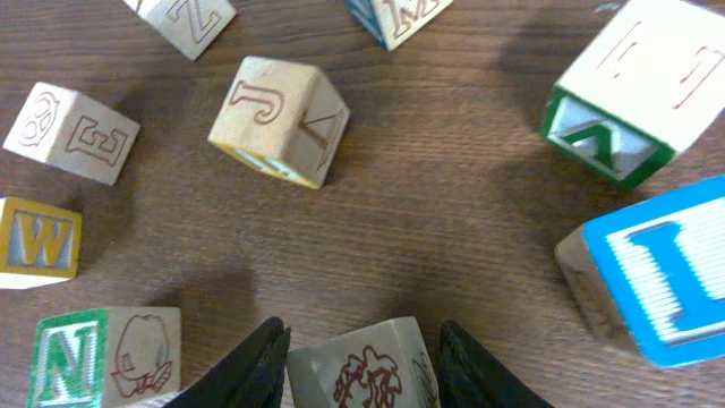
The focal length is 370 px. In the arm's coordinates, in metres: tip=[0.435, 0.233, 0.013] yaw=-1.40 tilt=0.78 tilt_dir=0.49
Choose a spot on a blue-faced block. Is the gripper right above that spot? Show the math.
Blue-faced block: at (640, 258)
Where the gripper would land: (358, 337)
Error right in the picture: about 0.062 m
Error up in the picture: about 0.017 m
Picture right, in the arm's axes = (cos(yaw), sin(yaw)) = (cos(-1.40), sin(-1.40)) = (0.170, -0.985)
Picture up, in the arm's axes = (-sin(yaw), cos(yaw)) = (0.985, 0.170)
Move = error right * picture right + error up * picture up = 0.062 * (0.170, -0.985) + 0.017 * (0.985, 0.170) = (0.027, -0.058) m
Target = tip + move = (0.435, 0.233) + (0.027, -0.058) = (0.462, 0.175) m
Length of the move = sqrt(0.027^2 + (-0.058)^2) = 0.064 m
Lined up (within 0.02 m)? 0.064 >= 0.02, so no
